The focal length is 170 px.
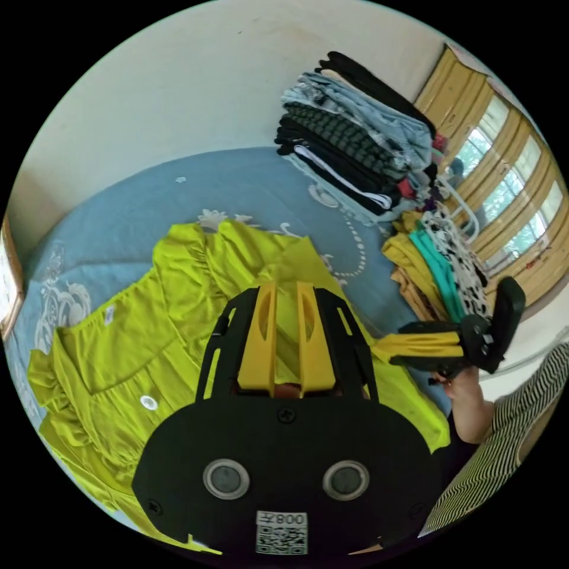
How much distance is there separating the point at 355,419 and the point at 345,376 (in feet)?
0.07

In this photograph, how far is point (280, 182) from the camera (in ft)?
1.23

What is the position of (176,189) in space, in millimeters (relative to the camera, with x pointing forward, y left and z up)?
(273, 234, 213)

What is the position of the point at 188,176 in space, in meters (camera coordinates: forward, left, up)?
(0.298, 0.228, 0.264)

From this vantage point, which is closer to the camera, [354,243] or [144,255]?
[144,255]

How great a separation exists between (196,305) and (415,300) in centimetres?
40.2

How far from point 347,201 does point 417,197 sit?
0.62m

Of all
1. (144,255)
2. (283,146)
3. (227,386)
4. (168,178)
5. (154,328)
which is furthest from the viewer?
(283,146)

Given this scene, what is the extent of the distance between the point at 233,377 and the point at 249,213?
0.990ft

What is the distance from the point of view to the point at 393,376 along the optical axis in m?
0.21

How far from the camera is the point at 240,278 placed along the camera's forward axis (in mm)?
221

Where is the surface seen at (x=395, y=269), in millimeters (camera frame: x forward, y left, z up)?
(333, -248, 46)

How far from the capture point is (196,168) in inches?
12.47

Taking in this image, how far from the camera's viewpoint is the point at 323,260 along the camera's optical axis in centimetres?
29.7

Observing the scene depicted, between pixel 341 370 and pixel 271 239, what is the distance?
243mm

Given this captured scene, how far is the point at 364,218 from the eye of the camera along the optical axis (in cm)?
38.7

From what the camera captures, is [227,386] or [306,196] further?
[306,196]

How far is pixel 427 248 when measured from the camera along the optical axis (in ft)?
0.82

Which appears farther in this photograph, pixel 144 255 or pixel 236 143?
pixel 236 143

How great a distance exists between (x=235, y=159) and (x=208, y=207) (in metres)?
0.23

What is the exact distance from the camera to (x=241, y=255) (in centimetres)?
22.9

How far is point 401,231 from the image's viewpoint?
369 millimetres

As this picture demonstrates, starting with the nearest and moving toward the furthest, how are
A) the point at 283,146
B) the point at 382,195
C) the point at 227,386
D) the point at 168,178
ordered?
1. the point at 227,386
2. the point at 168,178
3. the point at 382,195
4. the point at 283,146
